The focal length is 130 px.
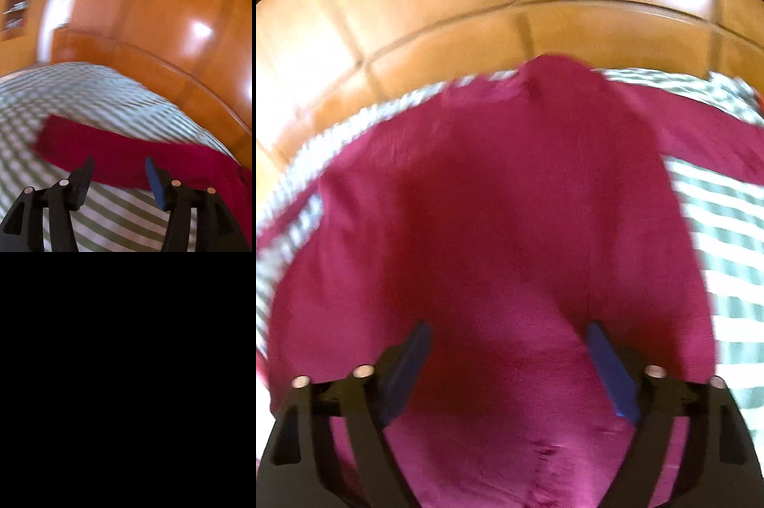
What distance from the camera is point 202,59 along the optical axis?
1.182 ft

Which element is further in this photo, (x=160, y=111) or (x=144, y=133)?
(x=160, y=111)

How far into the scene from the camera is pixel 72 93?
312 millimetres

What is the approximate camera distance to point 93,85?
14.38 inches

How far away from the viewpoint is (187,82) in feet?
1.425

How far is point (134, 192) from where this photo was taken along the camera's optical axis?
180 millimetres

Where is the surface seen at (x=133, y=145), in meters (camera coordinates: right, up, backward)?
(0.014, -0.038, -0.249)

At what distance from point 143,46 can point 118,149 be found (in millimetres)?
429

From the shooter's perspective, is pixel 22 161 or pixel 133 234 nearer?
pixel 133 234

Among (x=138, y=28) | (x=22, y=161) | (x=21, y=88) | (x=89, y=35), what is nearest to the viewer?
(x=22, y=161)

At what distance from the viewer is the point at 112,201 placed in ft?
0.517

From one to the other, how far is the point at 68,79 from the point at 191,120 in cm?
45.3

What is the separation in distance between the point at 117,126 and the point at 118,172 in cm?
11.2

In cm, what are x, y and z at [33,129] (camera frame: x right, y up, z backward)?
(-18.7, -0.6, -20.4)

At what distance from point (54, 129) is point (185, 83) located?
0.472 m

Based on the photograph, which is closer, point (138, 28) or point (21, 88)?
point (21, 88)

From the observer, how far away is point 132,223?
0.140 meters

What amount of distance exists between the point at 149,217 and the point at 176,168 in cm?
12.4

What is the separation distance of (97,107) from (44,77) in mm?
222

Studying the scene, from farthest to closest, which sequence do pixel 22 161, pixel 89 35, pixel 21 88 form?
pixel 89 35 → pixel 21 88 → pixel 22 161

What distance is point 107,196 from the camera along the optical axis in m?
0.162

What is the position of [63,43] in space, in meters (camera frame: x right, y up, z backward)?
(-0.368, 0.505, -0.569)

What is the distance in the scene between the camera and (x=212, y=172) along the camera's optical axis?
260 millimetres
